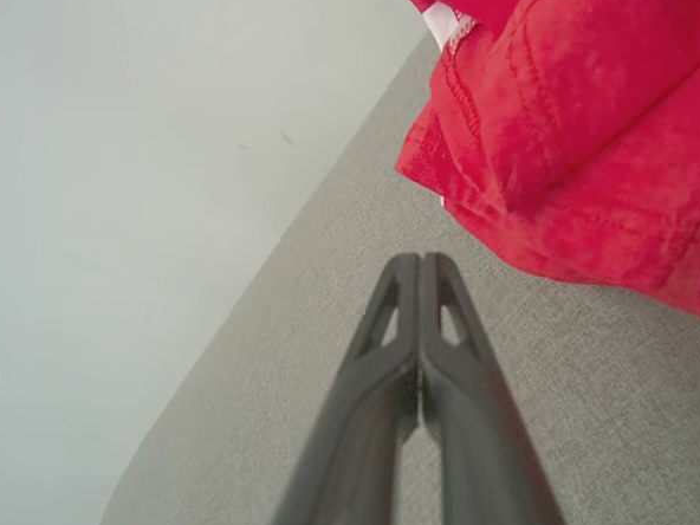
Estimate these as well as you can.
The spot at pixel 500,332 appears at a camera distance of 0.217 meters.
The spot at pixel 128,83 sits 0.592 meters from the camera.
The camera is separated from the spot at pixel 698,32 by 0.116 meters.
